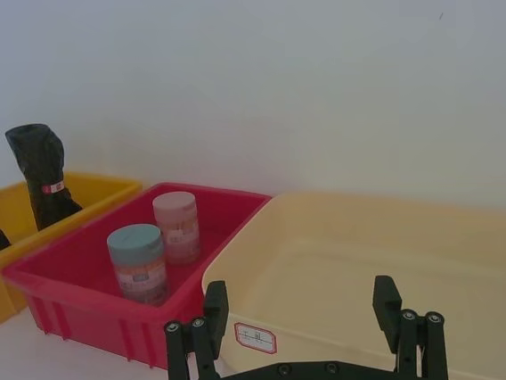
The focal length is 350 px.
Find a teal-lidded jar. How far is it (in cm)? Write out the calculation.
Position in the image: (135, 245)
Opposite edges: (115, 271), (164, 260)
Apparent size = sqrt((164 - 115)**2 + (271 - 260)**2) = 50 px
Actual size ~ 4.5 cm
Depth = focal length * actual size / apparent size = 350 * 4.5 / 50 = 31.5 cm
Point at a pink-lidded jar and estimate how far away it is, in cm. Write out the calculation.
Position in the image: (175, 209)
Opposite edges: (172, 192), (184, 262)
Apparent size = sqrt((184 - 172)**2 + (262 - 192)**2) = 71 px
Actual size ~ 8.7 cm
Depth = focal length * actual size / apparent size = 350 * 8.7 / 71 = 42.9 cm
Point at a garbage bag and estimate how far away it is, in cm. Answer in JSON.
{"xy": [36, 147], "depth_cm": 40.0}
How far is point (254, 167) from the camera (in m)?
0.47
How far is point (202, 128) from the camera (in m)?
0.47
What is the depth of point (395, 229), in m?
0.44
